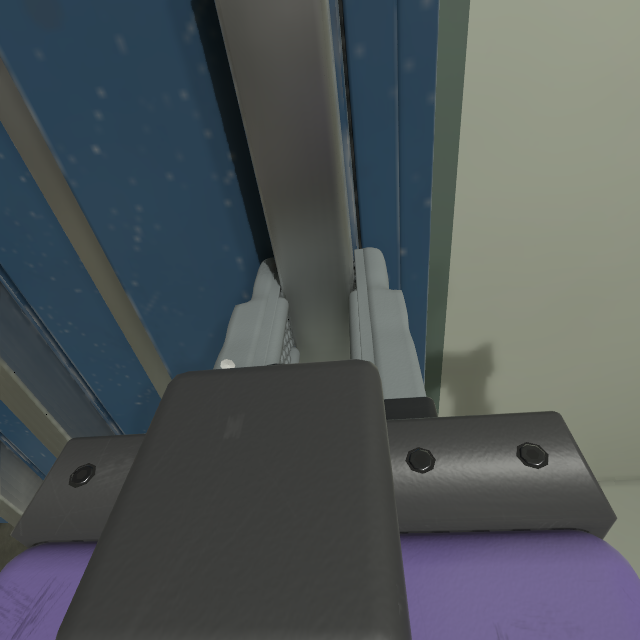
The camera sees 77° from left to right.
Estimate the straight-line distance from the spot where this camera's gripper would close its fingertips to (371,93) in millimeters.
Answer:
89

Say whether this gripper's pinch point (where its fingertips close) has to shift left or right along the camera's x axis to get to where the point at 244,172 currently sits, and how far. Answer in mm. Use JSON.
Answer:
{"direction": "left", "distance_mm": 29}

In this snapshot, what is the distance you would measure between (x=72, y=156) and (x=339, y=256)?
10.2cm

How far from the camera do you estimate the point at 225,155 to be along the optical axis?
0.452 feet

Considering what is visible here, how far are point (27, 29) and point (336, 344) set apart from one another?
0.443 ft

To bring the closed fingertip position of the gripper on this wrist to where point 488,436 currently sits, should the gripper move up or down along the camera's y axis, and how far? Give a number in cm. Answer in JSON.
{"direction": "down", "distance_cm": 3.5}

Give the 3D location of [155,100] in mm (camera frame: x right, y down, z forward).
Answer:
(-53, -71, 128)

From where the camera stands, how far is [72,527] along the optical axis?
0.065m

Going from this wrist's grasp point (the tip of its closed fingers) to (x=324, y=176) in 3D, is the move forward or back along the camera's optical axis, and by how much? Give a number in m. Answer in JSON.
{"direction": "back", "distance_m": 0.050}

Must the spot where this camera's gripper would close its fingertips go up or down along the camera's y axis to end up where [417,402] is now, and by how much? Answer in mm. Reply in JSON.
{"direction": "down", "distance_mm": 32}

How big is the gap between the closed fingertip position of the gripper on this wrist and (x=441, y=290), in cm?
67.7

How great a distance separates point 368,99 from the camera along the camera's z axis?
0.176 metres

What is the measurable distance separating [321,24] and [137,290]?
0.130 metres

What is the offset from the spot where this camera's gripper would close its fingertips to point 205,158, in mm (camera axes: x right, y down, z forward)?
(-42, -42, -19)

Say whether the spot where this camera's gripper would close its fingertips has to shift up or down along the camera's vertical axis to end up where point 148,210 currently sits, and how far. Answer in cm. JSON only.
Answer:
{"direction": "up", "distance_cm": 2.7}

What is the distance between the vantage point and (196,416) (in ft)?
0.170

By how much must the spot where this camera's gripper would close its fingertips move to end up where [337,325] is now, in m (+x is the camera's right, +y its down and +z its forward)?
(0.004, 0.017, -0.018)

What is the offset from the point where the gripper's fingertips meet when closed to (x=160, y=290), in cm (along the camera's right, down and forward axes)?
(-7.2, 0.2, 1.7)

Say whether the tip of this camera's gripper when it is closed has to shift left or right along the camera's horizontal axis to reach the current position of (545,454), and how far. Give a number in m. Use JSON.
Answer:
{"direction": "right", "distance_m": 0.034}

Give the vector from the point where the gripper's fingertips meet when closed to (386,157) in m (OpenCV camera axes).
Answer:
(0.030, -0.064, 0.034)
